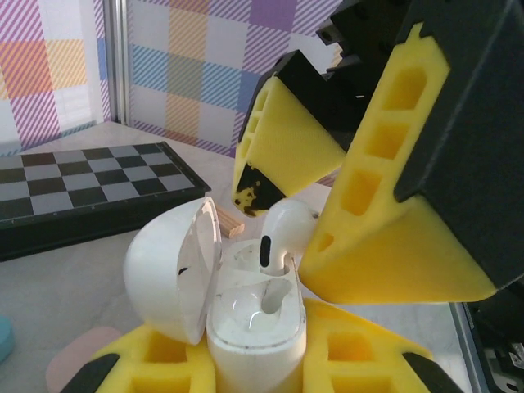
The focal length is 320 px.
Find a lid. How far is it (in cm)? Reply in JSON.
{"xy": [172, 264], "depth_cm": 5.8}
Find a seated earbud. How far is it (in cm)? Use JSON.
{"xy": [290, 223], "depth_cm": 8.0}
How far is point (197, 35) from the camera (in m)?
0.67
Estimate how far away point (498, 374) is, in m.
0.32
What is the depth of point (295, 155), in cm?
15.2
